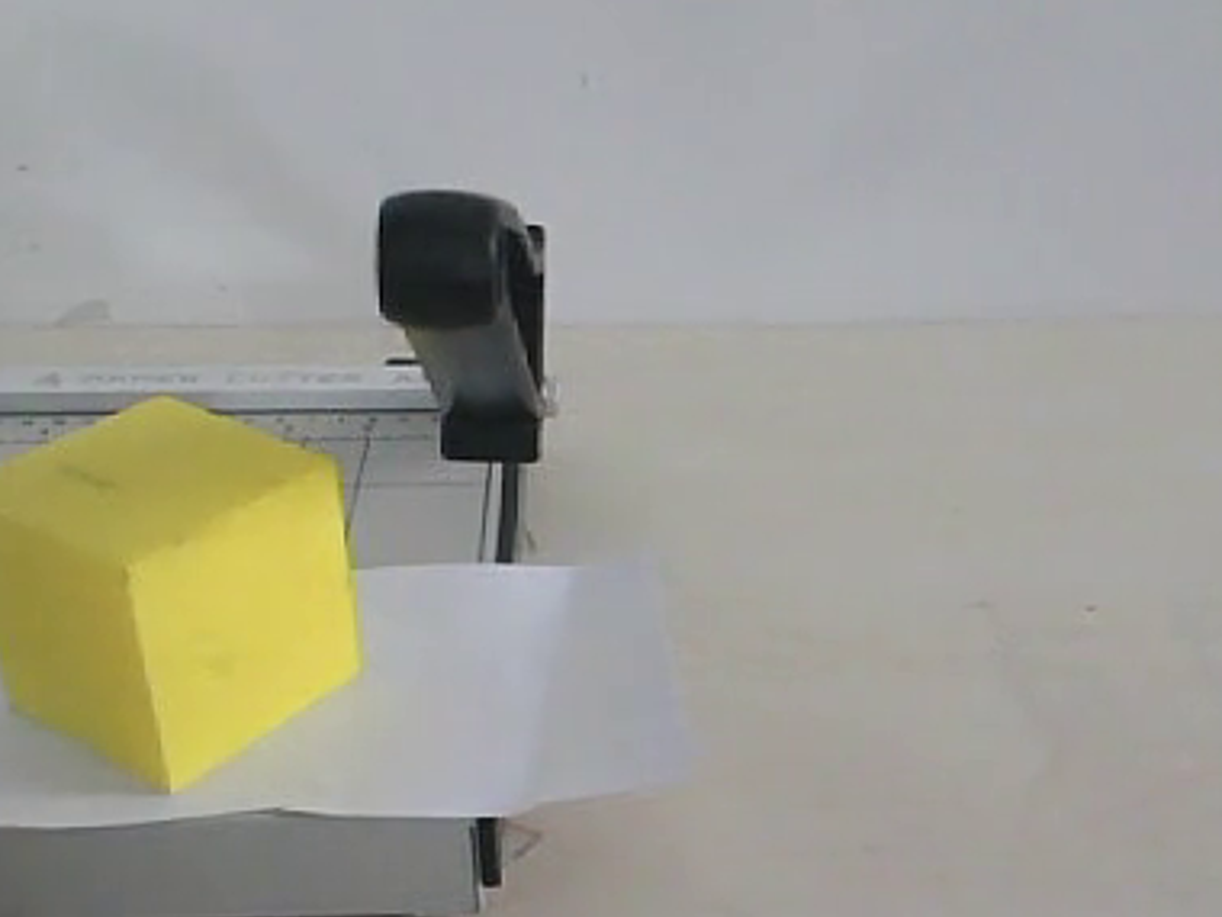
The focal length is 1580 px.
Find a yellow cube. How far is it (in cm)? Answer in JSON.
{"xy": [162, 561], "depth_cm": 33.7}
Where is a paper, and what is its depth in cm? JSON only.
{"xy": [512, 690], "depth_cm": 39.7}
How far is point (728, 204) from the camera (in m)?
0.65
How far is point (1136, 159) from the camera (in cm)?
63.5
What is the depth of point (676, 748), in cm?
37.0
